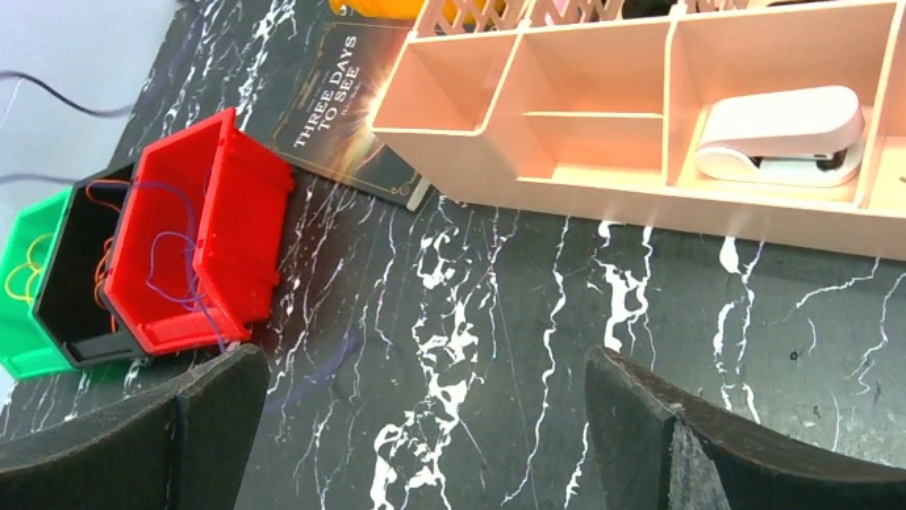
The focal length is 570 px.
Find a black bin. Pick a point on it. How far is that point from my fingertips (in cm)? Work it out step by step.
Where the fingertips would meet: pixel (420, 360), depth ≈ 14.9 cm
Black bin: pixel (95, 339), depth ≈ 51.3 cm
Ahead = object depth - fingertip depth = 51.3 - 14.9 = 36.4 cm
Right of the fingertips ≈ -31.4 cm
Down from the fingertips ≈ 2.5 cm
Total distance = sqrt(ahead^2 + right^2 + down^2) = sqrt(36.4^2 + (-31.4)^2 + 2.5^2) = 48.1 cm
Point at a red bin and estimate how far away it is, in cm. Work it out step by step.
Position in the image: (222, 201)
Opposite edges: (179, 349), (221, 112)
Apparent size = sqrt((221 - 179)^2 + (349 - 112)^2) = 241 px
True size ≈ 19.3 cm
Depth = focal length * true size / apparent size = 570 * 19.3 / 241 = 45.6 cm
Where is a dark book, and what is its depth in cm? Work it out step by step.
Position in the image: (324, 141)
Opposite edges: (341, 182), (401, 22)
Apparent size = sqrt((401 - 341)^2 + (182 - 22)^2) = 171 px
True size ≈ 14.5 cm
Depth = focal length * true size / apparent size = 570 * 14.5 / 171 = 48.3 cm
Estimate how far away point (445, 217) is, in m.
0.40
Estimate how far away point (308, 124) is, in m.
0.51
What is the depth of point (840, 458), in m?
0.08
